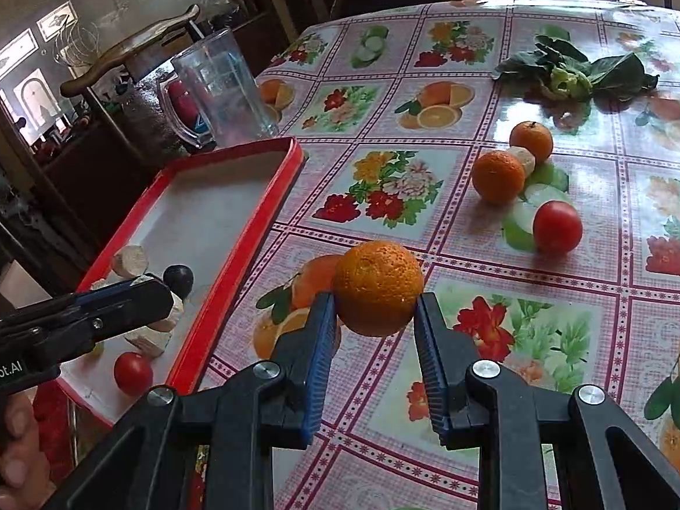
To be horizontally centred in the photo, the tangerine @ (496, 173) would need to move left.
In order to be centred horizontally, the red-rimmed white tray @ (206, 215) would have to be shifted to the right.
The horizontal direction the red-rimmed white tray @ (206, 215) must move in the image to reach the red tomato @ (558, 225) is right.
Against the red-rimmed white tray @ (206, 215), in depth from the camera, the tangerine is closer.
